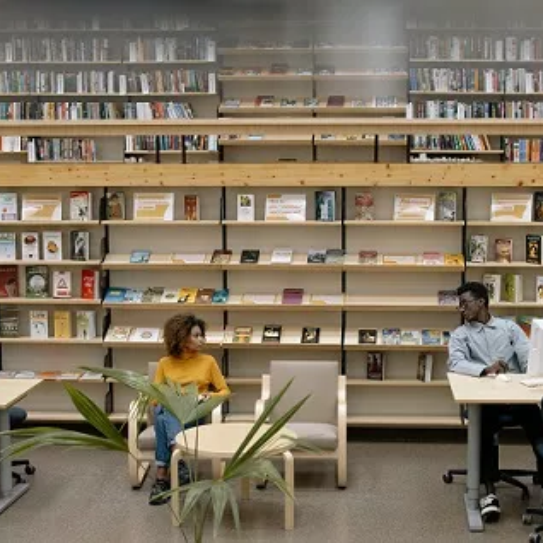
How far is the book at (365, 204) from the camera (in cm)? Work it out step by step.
Edges: (364, 191), (364, 220)
True span ≈ 20.9 cm
Apparent span = 220 - 191 = 29 px
Focal length ≈ 970 px
Depth = focal length * true span / apparent span = 970 * 20.9 / 29 = 699.1 cm
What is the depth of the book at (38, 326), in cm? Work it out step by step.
Edges: (38, 310), (38, 339)
True span ≈ 21.7 cm
Apparent span = 339 - 310 = 29 px
Depth = focal length * true span / apparent span = 970 * 21.7 / 29 = 725.8 cm
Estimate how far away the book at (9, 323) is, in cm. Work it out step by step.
Edges: (9, 306), (9, 337)
True span ≈ 23.1 cm
Apparent span = 337 - 306 = 31 px
Depth = focal length * true span / apparent span = 970 * 23.1 / 31 = 722.8 cm
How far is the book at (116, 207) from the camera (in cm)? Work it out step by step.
Edges: (115, 191), (115, 220)
True span ≈ 21.1 cm
Apparent span = 220 - 191 = 29 px
Depth = focal length * true span / apparent span = 970 * 21.1 / 29 = 705.8 cm
